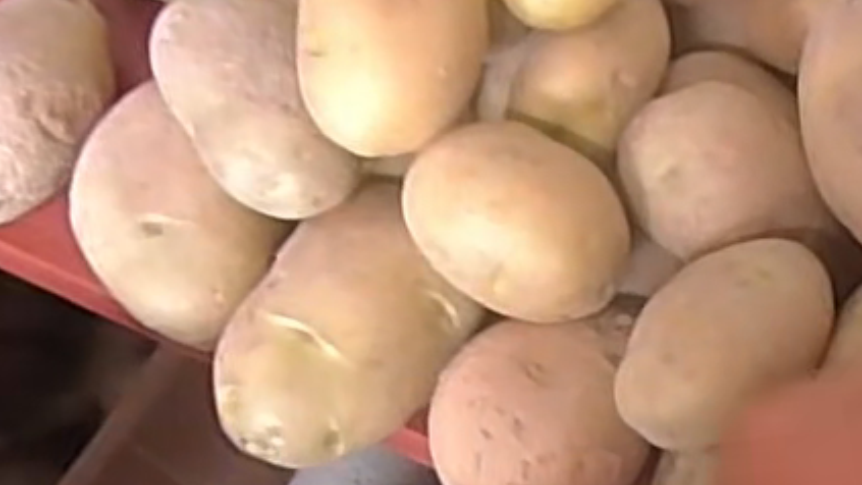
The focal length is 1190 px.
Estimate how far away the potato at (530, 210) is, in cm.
31.9
